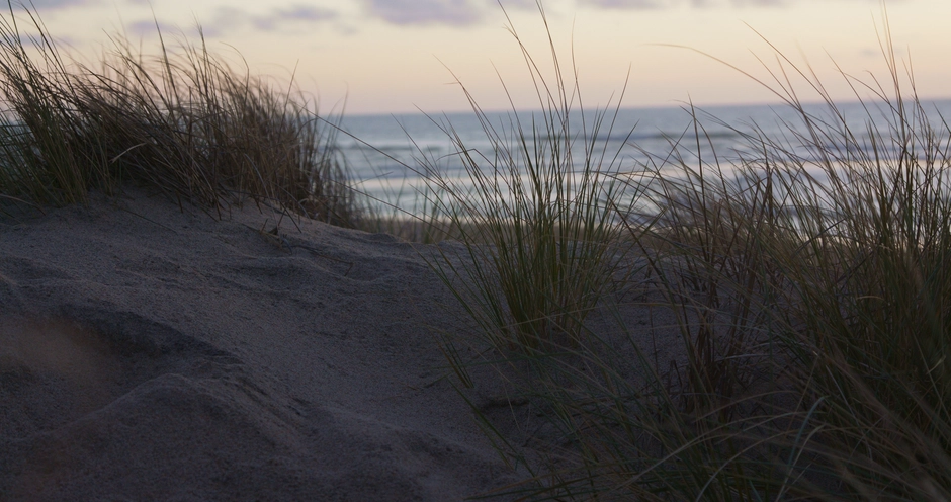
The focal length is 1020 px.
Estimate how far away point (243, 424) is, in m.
2.047
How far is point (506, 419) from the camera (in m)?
2.258
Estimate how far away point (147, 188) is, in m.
3.043
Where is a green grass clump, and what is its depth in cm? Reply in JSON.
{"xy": [533, 220], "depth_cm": 243.1}
